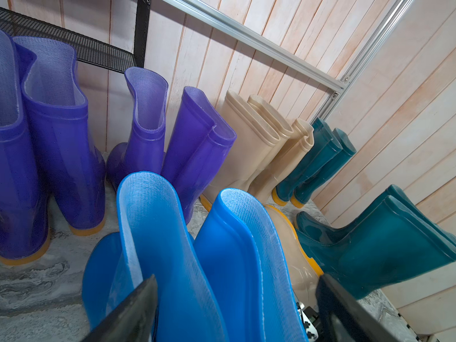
keeping the gripper still, which horizontal direction in the frame should the purple rain boot at (x=203, y=138) go to line up with it? -> right
Is the gripper to the left or right of the purple rubber boot at (x=71, y=164) in the image? -> right
